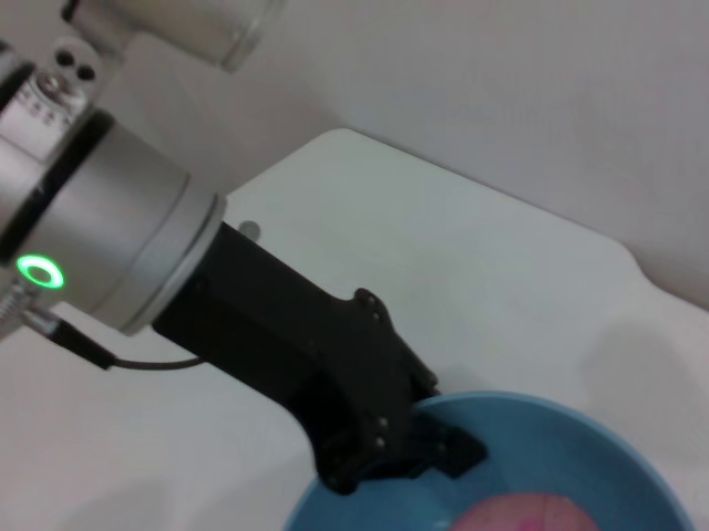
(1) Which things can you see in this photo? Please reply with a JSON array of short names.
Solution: ["robot arm", "black gripper", "blue bowl", "pink object", "black cable", "white table", "pale wall"]
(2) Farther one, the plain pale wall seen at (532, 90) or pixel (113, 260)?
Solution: the plain pale wall seen at (532, 90)
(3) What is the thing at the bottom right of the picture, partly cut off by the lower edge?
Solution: It is a blue bowl with something pink inside it.
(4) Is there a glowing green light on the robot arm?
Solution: Yes, a green ring of light is glowing on the arm.
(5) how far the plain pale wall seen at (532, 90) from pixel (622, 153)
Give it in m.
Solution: 0.069 m
